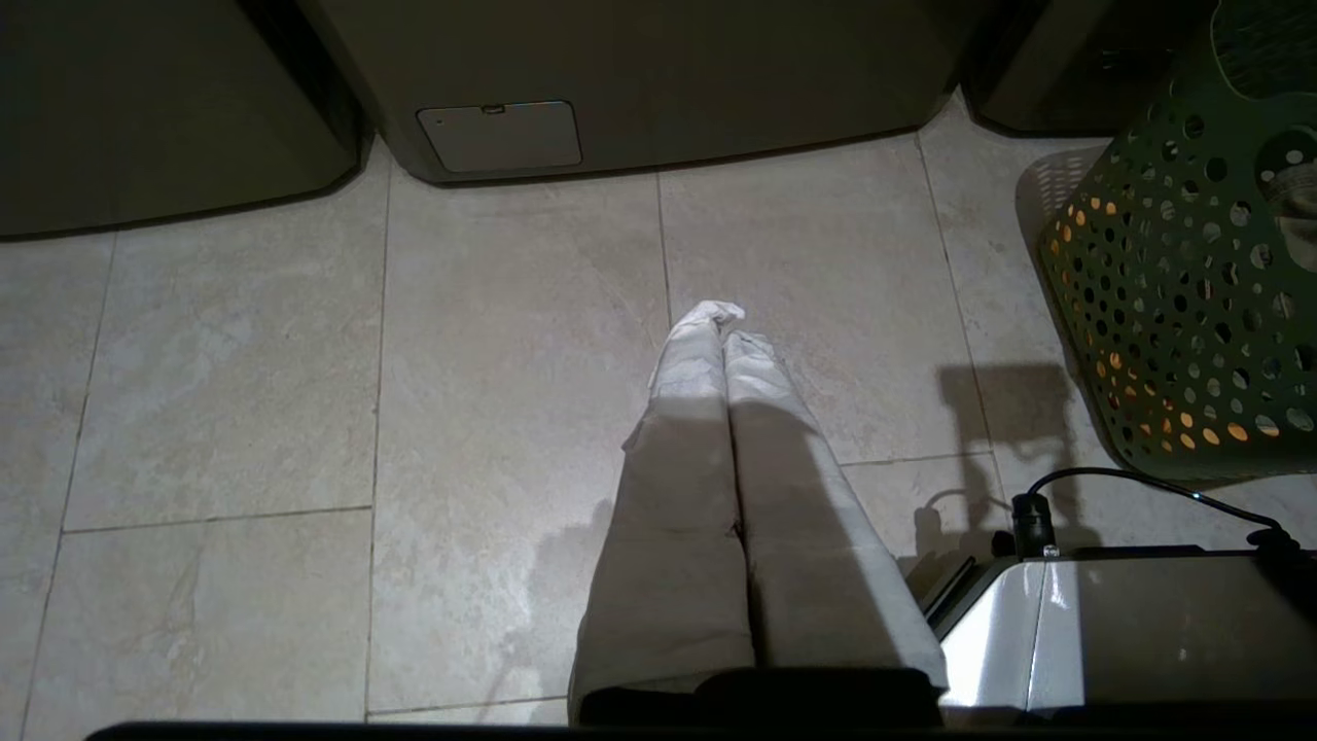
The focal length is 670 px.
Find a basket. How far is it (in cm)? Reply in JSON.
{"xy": [1183, 310], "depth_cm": 56.2}
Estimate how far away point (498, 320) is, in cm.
74.8
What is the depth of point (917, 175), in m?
0.79
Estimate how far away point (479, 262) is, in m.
0.77
